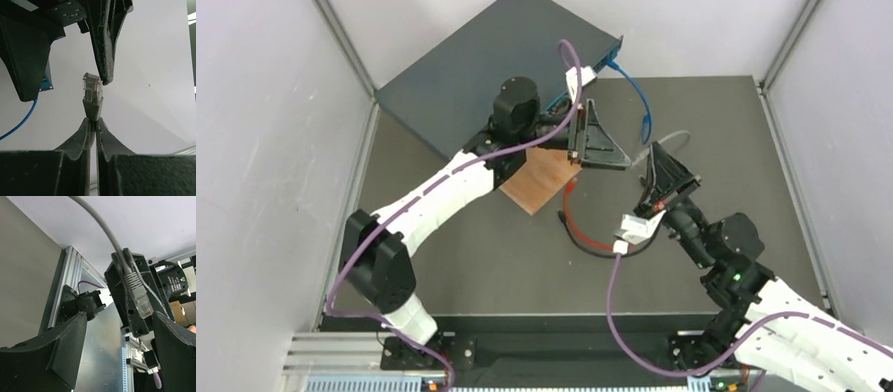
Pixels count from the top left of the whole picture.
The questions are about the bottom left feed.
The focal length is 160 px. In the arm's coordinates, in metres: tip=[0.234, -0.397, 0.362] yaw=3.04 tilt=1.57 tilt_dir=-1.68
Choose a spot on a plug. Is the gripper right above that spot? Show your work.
Plug: at (142, 301)
Going straight down, the gripper lands at: (119, 314)
Offset right in the picture: about 0.001 m
Offset up in the picture: about 0.007 m
Picture right, in the arm's axes = (cos(yaw), sin(yaw)) = (cos(3.04), sin(3.04)) = (-0.995, 0.101)
Picture up, in the arm's axes = (-sin(yaw), cos(yaw)) = (-0.101, -0.995)
Move = offset right * picture right + offset up * picture up = 0.001 * (-0.995, 0.101) + 0.007 * (-0.101, -0.995) = (-0.002, -0.007) m
Goal = tip + move = (0.234, -0.397) + (-0.002, -0.007) = (0.232, -0.404) m
Distance to move = sqrt((-0.002)^2 + (-0.007)^2) = 0.007 m
Lined up (within 0.02 m)? 0.007 < 0.02, so yes
